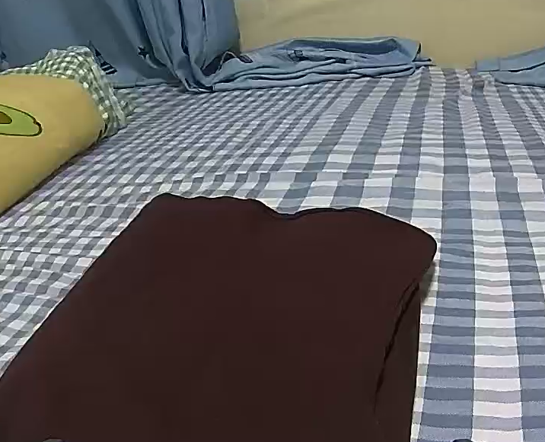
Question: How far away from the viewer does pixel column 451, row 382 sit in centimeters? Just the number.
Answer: 34.6

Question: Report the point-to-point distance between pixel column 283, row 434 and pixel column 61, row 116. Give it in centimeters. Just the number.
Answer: 81.2

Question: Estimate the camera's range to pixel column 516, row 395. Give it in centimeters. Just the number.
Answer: 32.2

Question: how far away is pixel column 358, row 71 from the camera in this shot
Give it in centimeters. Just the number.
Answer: 135.4

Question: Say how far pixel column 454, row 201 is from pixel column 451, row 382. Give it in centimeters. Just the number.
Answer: 31.0

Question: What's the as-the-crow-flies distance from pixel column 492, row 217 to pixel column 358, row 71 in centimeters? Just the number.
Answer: 86.4

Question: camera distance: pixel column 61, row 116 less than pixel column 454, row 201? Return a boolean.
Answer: False

